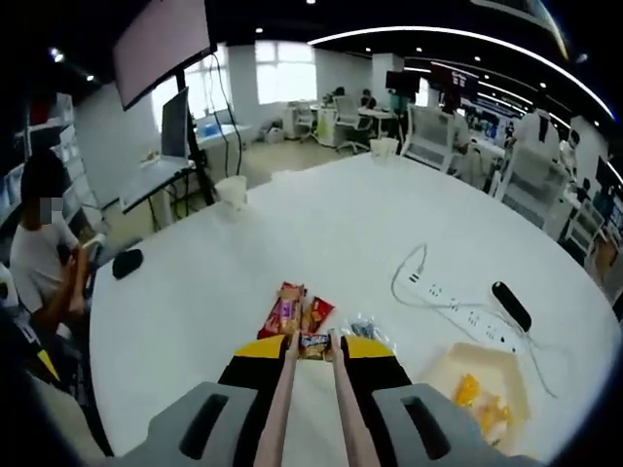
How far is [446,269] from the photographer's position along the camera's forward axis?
31.5 centimetres

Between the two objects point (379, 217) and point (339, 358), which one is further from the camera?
point (379, 217)

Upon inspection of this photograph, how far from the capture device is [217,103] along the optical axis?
10.662ft

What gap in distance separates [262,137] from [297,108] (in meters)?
1.05

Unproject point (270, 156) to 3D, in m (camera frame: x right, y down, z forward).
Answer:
(-0.773, -1.478, 3.316)

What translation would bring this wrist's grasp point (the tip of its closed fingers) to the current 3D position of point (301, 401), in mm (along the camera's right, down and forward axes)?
(-26, 125, 53)

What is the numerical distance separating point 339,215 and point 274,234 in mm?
149

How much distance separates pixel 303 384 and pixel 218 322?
0.15 m

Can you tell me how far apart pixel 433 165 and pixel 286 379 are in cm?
189.4

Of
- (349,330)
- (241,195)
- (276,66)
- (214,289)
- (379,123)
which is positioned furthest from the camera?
(276,66)

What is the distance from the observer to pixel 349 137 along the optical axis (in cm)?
343.9

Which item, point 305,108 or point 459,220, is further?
point 305,108

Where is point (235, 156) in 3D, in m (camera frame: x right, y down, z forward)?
(-0.903, -0.966, 2.080)

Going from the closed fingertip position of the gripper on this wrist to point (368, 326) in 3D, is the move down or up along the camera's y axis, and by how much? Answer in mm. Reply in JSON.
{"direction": "down", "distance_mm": 52}

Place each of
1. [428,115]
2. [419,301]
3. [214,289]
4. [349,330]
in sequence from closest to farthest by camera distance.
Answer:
1. [349,330]
2. [419,301]
3. [214,289]
4. [428,115]

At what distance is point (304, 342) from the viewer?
0.362 feet

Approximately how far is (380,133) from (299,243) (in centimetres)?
334.5

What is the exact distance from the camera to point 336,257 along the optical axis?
0.35 metres

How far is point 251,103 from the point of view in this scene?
12.030 feet

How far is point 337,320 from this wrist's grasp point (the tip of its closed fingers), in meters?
0.14

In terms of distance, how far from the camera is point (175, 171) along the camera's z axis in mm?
476

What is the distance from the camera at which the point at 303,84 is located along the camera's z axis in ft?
13.09

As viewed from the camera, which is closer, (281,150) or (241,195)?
(241,195)

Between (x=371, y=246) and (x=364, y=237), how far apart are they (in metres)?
0.03

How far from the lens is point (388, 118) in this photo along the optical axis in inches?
117.29

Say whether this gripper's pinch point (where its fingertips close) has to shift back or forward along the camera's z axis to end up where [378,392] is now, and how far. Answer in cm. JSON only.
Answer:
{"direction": "back", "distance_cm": 7.5}

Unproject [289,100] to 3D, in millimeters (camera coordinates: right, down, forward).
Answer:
(-598, -3358, 4079)
